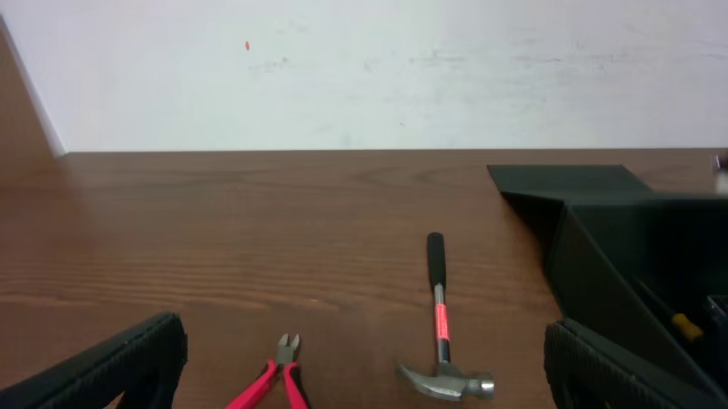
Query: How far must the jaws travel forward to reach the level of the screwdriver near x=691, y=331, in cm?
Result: about 13.2cm
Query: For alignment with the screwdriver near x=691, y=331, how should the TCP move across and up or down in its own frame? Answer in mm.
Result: 241mm right, 131mm down
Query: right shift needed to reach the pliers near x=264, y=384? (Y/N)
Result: N
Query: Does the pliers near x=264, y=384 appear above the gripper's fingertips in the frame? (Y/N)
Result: N
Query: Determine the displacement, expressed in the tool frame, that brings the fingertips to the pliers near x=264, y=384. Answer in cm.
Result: 6.9cm left, 14.9cm down, 10.1cm forward
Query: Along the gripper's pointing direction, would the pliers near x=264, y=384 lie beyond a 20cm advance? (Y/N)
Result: N
